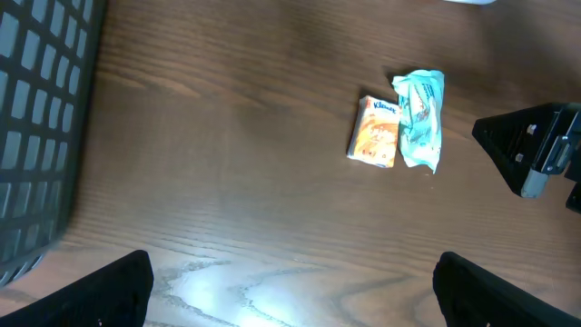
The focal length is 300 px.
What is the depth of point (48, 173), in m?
0.26
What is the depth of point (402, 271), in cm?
36.4
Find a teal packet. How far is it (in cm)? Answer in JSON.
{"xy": [418, 86], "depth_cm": 33.7}
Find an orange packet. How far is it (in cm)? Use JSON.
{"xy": [374, 140], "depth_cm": 33.3}
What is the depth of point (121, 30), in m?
0.33
